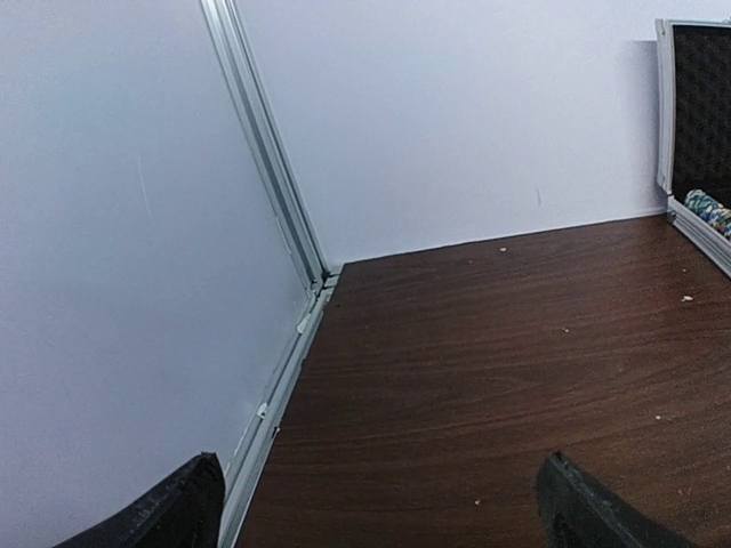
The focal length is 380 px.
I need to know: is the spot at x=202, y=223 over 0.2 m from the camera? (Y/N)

Y.

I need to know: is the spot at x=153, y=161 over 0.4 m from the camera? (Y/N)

N.

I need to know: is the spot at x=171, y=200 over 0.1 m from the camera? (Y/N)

Y.

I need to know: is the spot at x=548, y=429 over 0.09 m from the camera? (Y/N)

Y.

